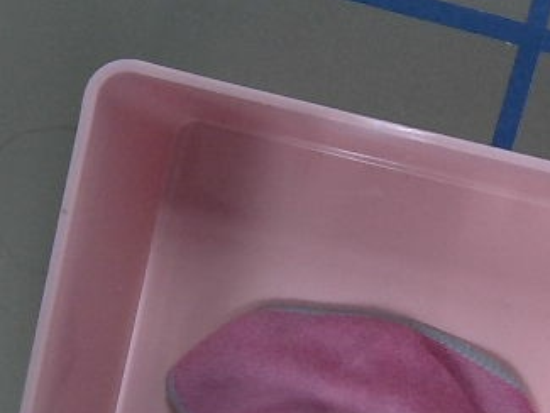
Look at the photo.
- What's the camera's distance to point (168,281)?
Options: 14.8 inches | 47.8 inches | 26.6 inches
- 14.8 inches
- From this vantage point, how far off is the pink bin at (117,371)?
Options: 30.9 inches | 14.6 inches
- 14.6 inches
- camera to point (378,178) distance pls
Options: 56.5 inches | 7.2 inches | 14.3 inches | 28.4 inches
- 14.3 inches
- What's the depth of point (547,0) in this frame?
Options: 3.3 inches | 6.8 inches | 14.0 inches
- 14.0 inches
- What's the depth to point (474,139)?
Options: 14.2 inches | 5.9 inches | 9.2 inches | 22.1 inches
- 14.2 inches
